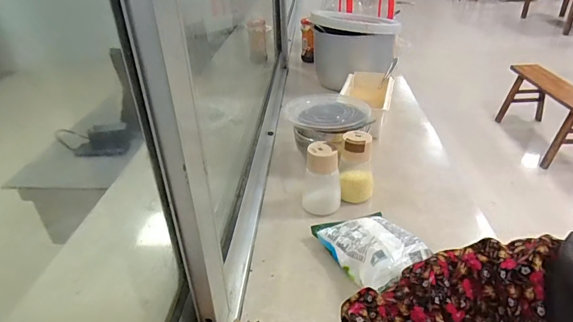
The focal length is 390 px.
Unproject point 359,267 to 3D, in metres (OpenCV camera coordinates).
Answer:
(0.093, 0.135, 0.489)

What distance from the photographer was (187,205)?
316 mm

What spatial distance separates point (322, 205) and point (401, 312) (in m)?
0.313

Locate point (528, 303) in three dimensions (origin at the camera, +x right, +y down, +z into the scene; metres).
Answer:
(0.180, 0.106, 0.288)

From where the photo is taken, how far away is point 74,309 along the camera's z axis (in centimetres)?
48.4

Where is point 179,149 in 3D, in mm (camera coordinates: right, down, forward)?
(-79, -9, 286)

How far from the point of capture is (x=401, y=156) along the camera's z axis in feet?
2.512

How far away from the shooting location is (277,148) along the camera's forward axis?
2.622 ft

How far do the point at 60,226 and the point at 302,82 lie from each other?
867 mm

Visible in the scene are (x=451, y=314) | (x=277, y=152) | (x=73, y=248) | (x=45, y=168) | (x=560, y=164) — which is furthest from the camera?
(x=560, y=164)

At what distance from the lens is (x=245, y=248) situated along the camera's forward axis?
0.543m

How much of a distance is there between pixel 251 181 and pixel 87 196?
70.7cm

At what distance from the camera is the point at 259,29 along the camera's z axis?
1.301 m

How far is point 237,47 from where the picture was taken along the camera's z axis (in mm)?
1324

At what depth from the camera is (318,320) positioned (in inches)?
17.84

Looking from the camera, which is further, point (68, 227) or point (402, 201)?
point (68, 227)

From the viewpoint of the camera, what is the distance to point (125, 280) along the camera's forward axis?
51.2cm

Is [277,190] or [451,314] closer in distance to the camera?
[451,314]

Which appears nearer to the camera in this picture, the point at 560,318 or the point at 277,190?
the point at 560,318

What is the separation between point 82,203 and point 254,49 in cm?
74.3

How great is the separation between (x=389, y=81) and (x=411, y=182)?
1.077 feet

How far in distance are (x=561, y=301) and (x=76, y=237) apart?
589 millimetres

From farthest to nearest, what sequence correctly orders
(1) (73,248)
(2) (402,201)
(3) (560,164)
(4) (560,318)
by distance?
(3) (560,164) → (2) (402,201) → (1) (73,248) → (4) (560,318)
